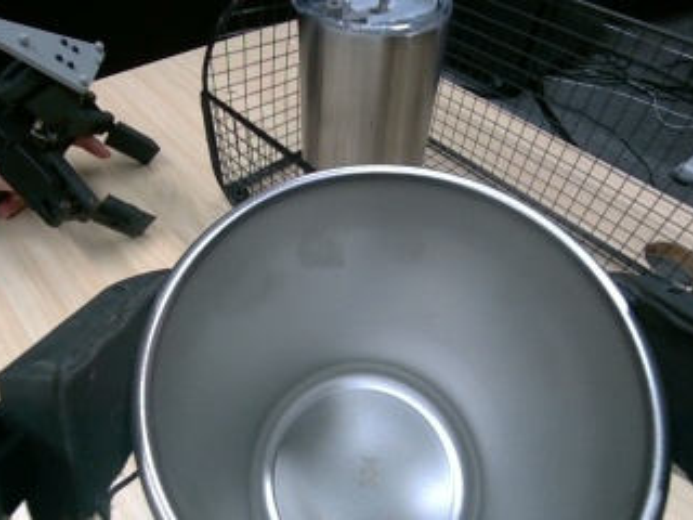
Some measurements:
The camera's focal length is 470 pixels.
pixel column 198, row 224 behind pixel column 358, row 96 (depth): 0.120 meters
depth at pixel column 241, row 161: 0.431 meters
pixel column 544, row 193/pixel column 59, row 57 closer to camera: pixel column 59, row 57
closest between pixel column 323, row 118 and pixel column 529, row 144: pixel column 323, row 118
